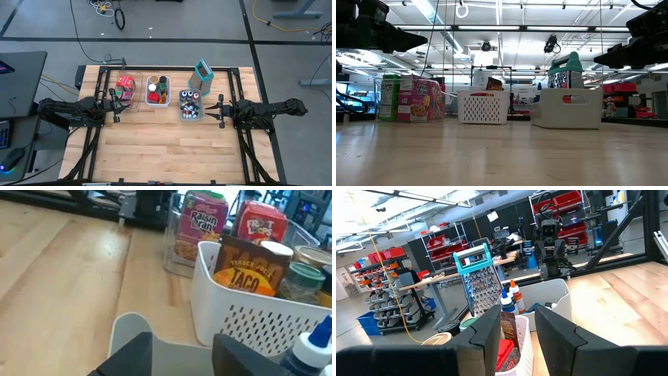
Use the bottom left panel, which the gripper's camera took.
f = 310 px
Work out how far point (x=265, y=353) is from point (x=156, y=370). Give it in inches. I'd say 6.2 in.
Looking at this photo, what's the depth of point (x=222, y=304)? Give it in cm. About 33.4 cm.
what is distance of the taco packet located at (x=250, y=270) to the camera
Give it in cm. The depth is 35.9 cm.
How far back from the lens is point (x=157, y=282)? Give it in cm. Estimated at 49.5 cm.
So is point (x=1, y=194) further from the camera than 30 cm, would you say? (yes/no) yes
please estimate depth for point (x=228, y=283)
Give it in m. Depth: 0.379 m.
